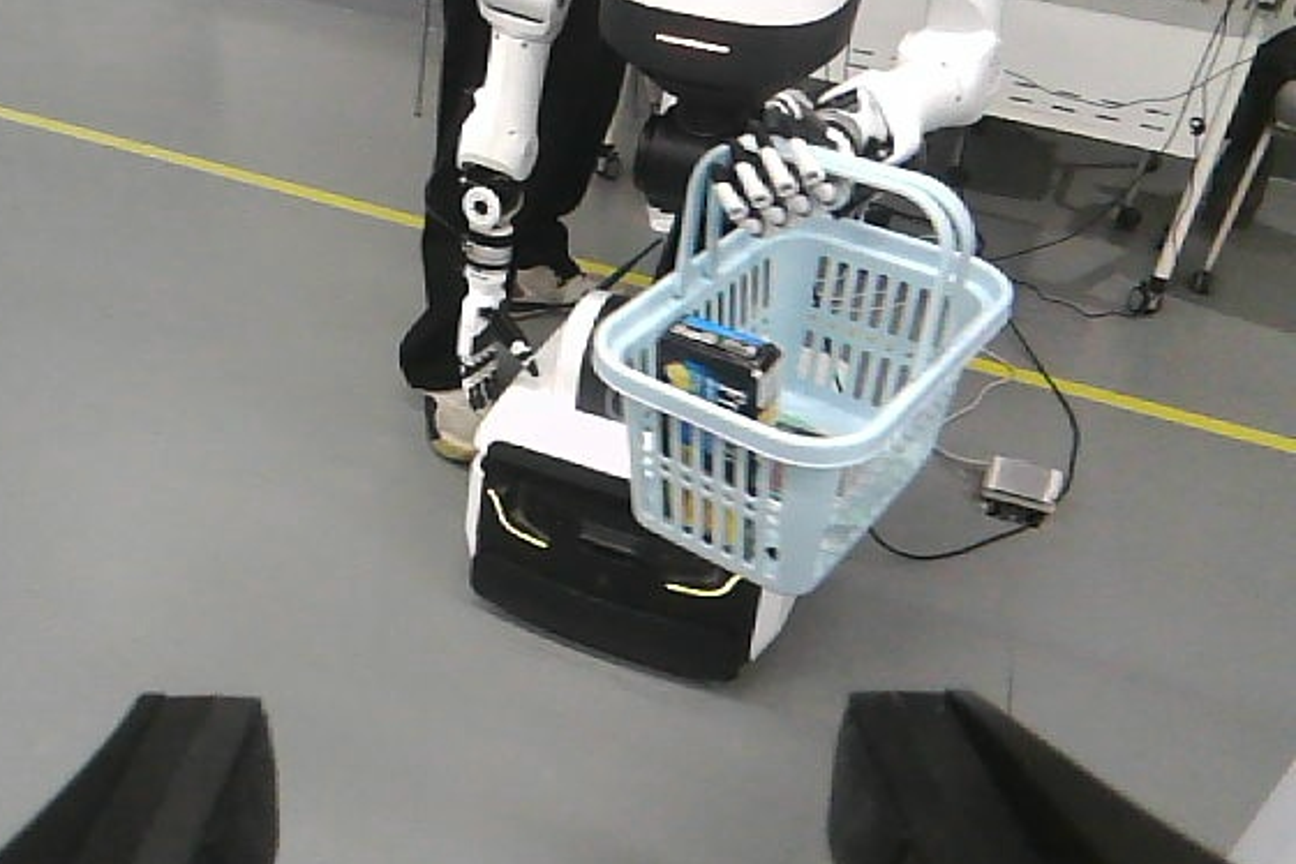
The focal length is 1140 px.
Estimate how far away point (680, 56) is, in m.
1.183
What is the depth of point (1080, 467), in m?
2.093
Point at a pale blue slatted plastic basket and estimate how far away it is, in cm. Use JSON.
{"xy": [876, 315], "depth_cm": 102.6}
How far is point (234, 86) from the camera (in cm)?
332.1
